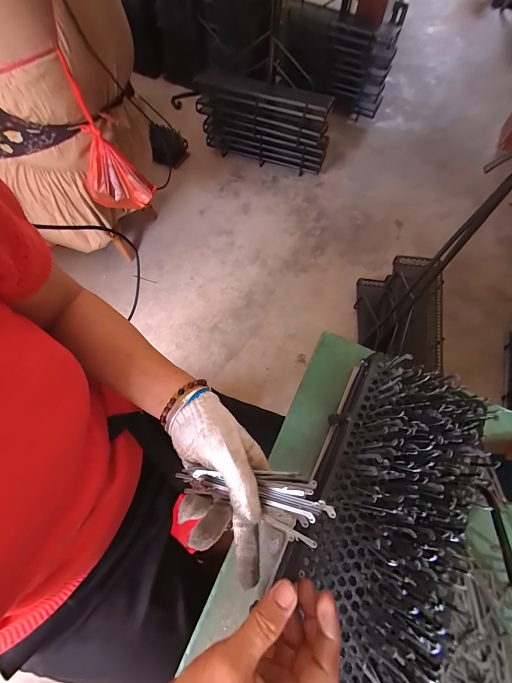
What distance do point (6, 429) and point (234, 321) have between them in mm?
981

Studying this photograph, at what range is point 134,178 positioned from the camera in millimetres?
870

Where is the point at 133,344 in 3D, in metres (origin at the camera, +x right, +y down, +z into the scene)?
(-0.138, 0.003, 0.327)

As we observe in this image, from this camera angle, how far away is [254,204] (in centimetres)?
147.8

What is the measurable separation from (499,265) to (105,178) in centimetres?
171.2

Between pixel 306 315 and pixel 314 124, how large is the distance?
85.9 cm

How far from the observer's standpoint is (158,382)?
30.2 cm

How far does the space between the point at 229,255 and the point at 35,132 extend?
0.744 m

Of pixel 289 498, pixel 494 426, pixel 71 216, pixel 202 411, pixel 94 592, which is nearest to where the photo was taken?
pixel 289 498

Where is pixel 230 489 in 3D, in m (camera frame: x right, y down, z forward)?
(-0.021, 0.126, 0.245)

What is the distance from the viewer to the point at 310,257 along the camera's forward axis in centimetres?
129.6

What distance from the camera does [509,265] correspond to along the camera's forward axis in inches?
55.07

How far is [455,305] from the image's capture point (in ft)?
4.166

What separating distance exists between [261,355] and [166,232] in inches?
29.06

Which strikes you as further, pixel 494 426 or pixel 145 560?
pixel 494 426

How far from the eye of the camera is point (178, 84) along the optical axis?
5.850 ft

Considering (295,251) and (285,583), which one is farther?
(295,251)

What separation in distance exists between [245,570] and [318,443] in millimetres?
186

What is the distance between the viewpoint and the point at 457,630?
32.6 cm

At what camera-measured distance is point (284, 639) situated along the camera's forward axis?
0.225 m

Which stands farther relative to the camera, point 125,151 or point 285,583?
point 125,151

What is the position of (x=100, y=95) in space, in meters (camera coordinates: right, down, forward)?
(-0.421, -0.665, 0.780)

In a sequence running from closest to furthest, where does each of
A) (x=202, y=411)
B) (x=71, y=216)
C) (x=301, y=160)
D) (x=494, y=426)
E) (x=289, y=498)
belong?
(x=289, y=498) < (x=202, y=411) < (x=494, y=426) < (x=71, y=216) < (x=301, y=160)
